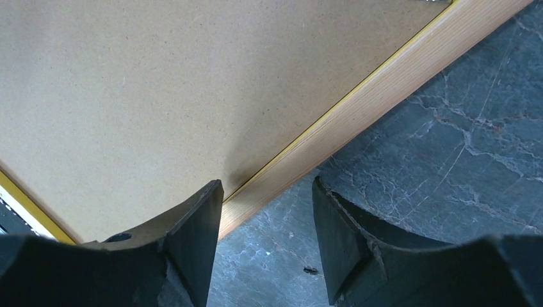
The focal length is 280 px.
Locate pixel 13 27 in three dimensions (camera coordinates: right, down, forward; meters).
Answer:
(-0.156, -0.078, 0.168)

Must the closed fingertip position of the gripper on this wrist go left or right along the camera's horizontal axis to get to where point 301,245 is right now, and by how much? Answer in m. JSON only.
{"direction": "right", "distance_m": 0.021}

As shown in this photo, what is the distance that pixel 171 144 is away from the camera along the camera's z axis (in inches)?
6.38

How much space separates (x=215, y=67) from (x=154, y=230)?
8.5cm

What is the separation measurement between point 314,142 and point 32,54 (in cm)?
18.3

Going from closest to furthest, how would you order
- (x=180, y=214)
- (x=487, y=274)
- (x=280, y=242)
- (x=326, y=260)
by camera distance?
(x=487, y=274) < (x=180, y=214) < (x=326, y=260) < (x=280, y=242)

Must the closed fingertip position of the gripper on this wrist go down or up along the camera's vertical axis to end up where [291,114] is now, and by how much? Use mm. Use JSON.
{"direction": "up", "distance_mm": 36}

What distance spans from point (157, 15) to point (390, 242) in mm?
140

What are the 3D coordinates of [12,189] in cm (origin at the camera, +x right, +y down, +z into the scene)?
(-21.6, 2.9, 23.0)

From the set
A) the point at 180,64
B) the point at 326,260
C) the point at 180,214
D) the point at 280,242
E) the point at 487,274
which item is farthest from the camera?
the point at 280,242

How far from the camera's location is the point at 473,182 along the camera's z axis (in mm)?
125

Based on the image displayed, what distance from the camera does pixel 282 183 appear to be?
139 mm

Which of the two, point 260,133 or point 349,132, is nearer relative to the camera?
point 349,132

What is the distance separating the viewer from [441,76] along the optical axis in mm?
114

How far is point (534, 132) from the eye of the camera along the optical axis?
11.1cm

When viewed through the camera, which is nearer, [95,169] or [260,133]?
[260,133]

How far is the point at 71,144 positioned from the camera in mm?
192

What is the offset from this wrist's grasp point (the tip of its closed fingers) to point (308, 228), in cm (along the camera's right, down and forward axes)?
(2.5, 2.7, 1.6)

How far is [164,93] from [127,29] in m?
0.037

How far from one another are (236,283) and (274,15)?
180 millimetres

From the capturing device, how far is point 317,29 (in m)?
0.114

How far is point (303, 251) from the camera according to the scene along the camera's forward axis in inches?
6.81

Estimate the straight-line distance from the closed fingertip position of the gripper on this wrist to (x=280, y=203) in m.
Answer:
0.022

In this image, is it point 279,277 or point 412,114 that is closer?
point 412,114

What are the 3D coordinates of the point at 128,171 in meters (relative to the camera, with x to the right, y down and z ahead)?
(-0.094, 0.011, 0.183)

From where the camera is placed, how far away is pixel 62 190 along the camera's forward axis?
0.707 ft

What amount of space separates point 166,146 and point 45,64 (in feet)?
0.306
